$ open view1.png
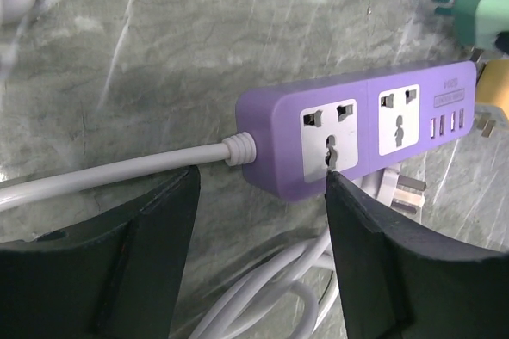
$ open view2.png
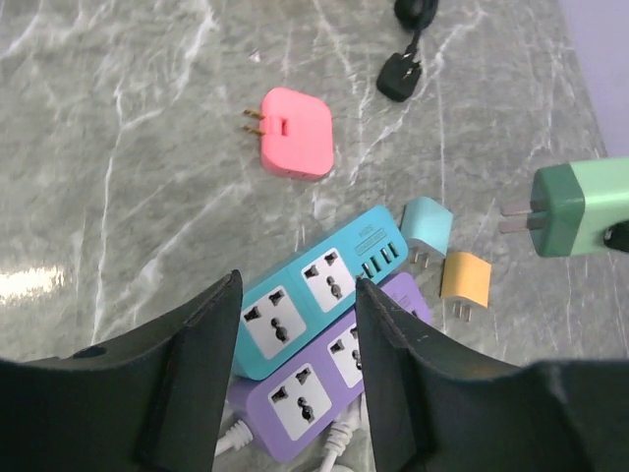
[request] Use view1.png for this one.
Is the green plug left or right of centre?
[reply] Right.
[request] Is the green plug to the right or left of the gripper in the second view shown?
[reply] Right.
